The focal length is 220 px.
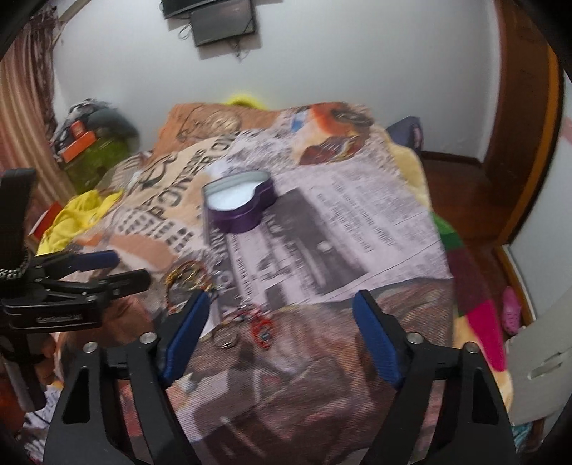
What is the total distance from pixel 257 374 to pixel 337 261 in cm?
12.1

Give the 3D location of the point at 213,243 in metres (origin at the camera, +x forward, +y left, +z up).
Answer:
(0.250, 0.077, -0.008)

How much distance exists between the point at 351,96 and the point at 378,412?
1562 mm

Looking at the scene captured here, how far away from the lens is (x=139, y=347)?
0.206 feet

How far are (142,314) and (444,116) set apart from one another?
1.979 meters

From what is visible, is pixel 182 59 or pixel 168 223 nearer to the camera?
pixel 168 223

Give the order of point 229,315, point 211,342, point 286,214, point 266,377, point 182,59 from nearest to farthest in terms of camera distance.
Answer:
point 266,377 < point 211,342 < point 229,315 < point 286,214 < point 182,59

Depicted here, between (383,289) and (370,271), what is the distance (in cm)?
2.2

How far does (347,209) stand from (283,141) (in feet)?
0.815

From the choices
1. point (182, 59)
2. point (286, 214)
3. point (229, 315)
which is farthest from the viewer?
point (182, 59)

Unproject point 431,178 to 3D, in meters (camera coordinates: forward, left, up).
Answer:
(1.286, -1.109, 0.421)

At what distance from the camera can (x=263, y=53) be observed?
1.018 meters

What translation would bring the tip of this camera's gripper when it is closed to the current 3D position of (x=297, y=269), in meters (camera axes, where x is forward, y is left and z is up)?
(0.070, -0.015, 0.006)

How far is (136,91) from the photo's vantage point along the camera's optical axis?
1116 millimetres

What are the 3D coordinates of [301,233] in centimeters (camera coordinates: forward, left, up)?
(23.5, -2.4, 0.4)

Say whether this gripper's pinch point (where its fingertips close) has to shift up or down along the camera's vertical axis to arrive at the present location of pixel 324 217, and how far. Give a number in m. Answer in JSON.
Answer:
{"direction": "up", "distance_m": 0.059}

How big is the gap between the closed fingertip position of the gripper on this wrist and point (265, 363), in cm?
5.7

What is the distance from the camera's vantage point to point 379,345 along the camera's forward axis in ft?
0.244

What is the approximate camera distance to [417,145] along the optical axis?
1099 millimetres

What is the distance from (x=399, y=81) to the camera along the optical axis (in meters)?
1.044

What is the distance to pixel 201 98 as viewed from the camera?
123.4cm

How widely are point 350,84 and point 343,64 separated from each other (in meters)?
0.145

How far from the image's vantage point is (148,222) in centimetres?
27.6

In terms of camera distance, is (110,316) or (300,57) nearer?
(110,316)

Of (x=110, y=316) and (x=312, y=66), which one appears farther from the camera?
(x=312, y=66)

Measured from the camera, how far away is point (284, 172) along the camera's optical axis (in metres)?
0.345

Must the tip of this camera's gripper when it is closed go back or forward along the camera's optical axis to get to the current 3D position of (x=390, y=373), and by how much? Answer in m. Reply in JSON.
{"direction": "back", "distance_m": 0.070}
